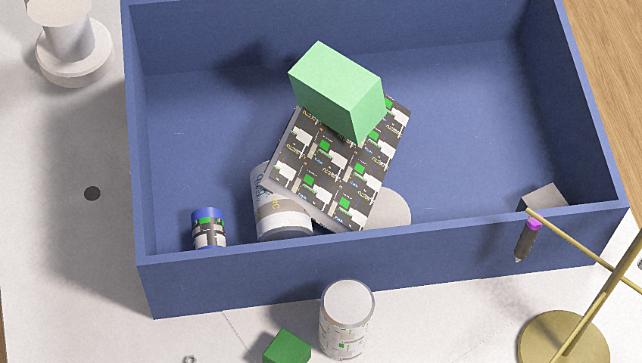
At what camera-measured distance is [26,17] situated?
1.580 m

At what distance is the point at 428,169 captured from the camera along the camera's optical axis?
1462 mm

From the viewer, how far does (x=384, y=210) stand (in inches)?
56.00

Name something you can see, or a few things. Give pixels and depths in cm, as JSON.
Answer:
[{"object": "can", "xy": [345, 318], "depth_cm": 121.7}, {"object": "marker", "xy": [527, 238], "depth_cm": 117.6}]

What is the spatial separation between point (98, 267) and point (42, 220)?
11.0cm

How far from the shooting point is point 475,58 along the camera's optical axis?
1.559 m

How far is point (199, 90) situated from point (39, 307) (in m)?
0.396

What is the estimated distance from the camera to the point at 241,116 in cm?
149.8

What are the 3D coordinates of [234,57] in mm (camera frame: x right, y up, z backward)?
(-129, 185, -1518)

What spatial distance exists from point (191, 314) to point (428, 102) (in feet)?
1.554

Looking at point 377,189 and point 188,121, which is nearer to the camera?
point 377,189

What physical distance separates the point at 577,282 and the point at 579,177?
0.142m

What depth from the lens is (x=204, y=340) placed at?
1330mm

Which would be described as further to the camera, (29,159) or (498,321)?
(29,159)

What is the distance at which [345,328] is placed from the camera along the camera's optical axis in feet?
3.987

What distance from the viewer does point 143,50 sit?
147.3 cm

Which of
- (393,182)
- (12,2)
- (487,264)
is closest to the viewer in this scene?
(487,264)

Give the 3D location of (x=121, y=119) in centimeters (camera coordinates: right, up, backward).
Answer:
(-29.1, 9.1, -149.4)
